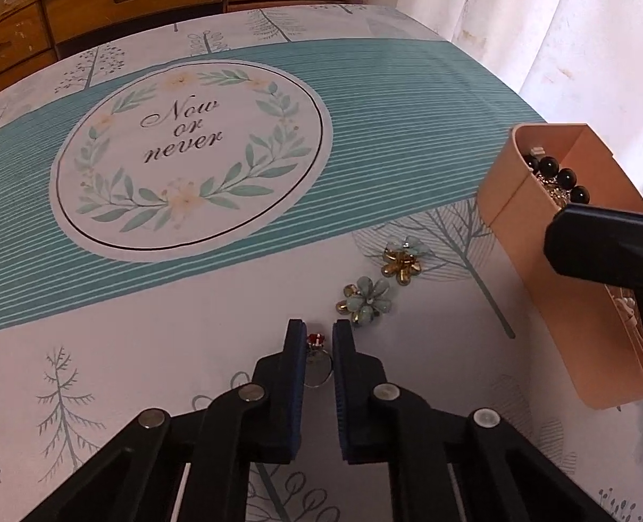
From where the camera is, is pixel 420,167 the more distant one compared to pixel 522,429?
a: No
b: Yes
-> b
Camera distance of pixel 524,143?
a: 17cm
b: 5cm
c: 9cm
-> a
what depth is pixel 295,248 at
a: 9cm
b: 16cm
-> b
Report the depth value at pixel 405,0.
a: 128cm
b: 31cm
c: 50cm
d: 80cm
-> c
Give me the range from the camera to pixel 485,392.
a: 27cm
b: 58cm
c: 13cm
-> c
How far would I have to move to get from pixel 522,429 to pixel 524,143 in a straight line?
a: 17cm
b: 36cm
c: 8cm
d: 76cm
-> a
